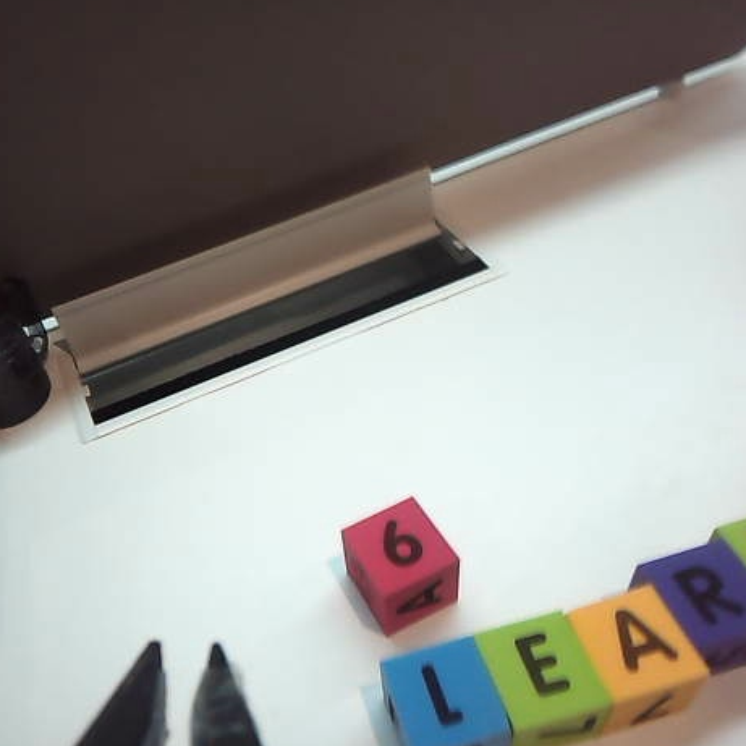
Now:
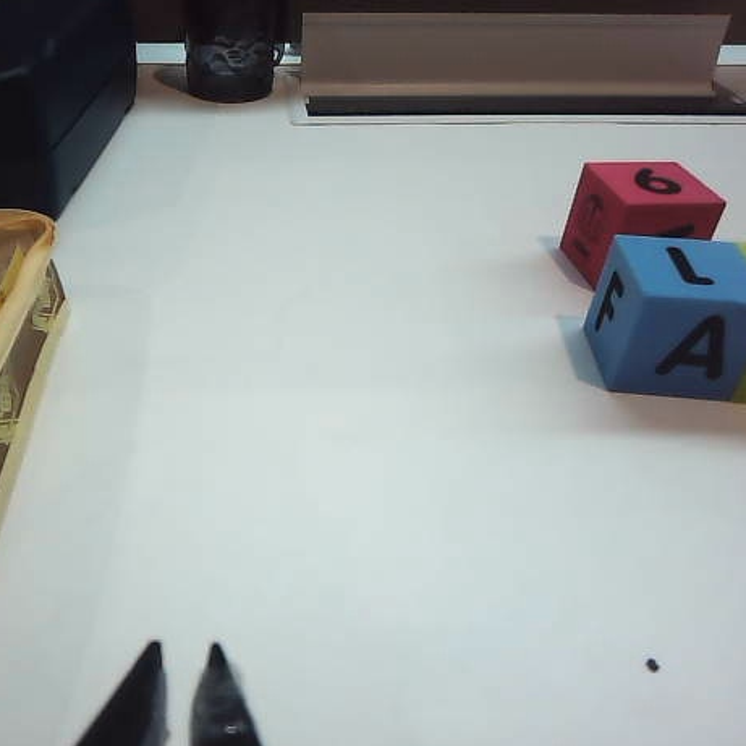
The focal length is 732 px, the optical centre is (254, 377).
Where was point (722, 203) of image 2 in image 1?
[457, 559]
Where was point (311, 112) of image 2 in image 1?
[95, 416]
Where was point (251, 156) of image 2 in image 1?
[56, 515]
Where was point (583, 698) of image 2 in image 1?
out of view
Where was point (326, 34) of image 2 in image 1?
[81, 314]
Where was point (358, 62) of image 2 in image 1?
[120, 325]
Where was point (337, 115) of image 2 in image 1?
[120, 413]
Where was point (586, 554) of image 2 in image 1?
out of view
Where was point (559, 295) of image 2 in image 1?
[356, 650]
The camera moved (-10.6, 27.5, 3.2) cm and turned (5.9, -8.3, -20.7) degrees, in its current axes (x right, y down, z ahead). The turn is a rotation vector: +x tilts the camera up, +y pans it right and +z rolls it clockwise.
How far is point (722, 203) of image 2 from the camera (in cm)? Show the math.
In image 1: (457, 559)
Lens distortion: small
Without the rotation = (457, 559) rotated by (-5.9, 8.3, 20.7) degrees = (484, 737)
Shift in y = 737 - 203 = 534 px
Pixels from centre = 737 - 377 = 360 px
Depth = (focal length × move down - pixels from centre × move ahead) / shift = (732 × 27.5 - 360 × 3.2) / 534 = (20130 - 1152) / 534 = 18978 / 534 = 35.5 cm
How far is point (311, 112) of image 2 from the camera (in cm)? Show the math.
In image 1: (95, 416)
Lens distortion: small
Without the rotation = (95, 416) rotated by (-5.9, 8.3, 20.7) degrees = (184, 450)
Shift in y = 450 - 112 = 338 px
Pixels from centre = 450 - 377 = 73 px
Depth = (focal length × move down - pixels from centre × move ahead) / shift = (732 × 27.5 - 73 × 3.2) / 338 = (20130 - 233.6) / 338 = 19896.4 / 338 = 58.9 cm
